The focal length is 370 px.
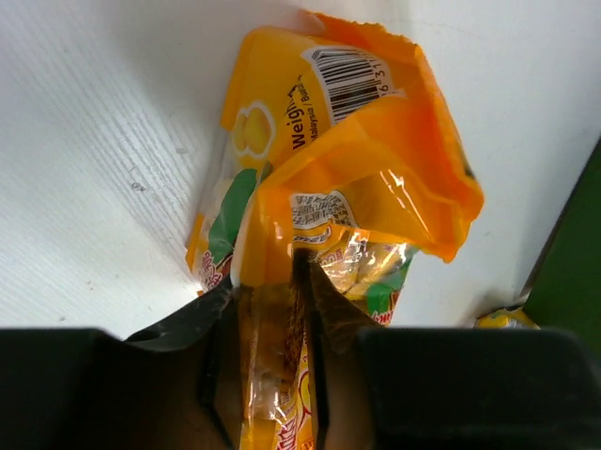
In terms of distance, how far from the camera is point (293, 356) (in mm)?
121

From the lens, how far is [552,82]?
0.745ft

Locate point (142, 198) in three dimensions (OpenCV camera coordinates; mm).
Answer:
(-79, -16, 192)

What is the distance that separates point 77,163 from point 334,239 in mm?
129

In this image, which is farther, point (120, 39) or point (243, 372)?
point (120, 39)

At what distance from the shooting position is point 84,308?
0.738ft

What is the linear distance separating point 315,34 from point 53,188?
143 mm

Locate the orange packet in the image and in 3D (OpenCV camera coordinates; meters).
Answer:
[347, 141], at (0.016, -0.026, 0.109)

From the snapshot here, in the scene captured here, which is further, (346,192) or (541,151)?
(541,151)

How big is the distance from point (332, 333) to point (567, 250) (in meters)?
0.34

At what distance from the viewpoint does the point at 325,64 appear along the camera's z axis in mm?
123

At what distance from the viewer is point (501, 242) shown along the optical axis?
0.32 m

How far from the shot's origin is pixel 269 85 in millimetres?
132

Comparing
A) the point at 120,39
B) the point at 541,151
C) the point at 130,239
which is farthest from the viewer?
the point at 541,151

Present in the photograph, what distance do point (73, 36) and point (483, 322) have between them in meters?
0.41

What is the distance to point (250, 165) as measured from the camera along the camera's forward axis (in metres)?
0.13

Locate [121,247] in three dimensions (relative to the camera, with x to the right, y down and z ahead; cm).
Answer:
(-9.7, 1.1, 20.6)

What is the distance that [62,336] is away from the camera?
1.35 inches
